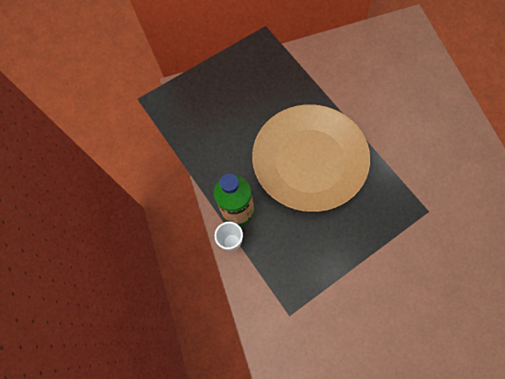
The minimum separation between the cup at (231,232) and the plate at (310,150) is 9 centimeters.
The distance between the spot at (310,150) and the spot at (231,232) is 24 centimeters.
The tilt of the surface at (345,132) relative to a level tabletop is 25°.
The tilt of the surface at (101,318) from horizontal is 90°.
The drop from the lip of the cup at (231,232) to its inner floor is 5 centimeters.
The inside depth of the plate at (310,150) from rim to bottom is 2 centimeters.
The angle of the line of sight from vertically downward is 22°.
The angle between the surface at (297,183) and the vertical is 90°.
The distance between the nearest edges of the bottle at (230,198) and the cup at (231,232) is 1 centimeter.
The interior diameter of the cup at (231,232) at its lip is 4 centimeters.
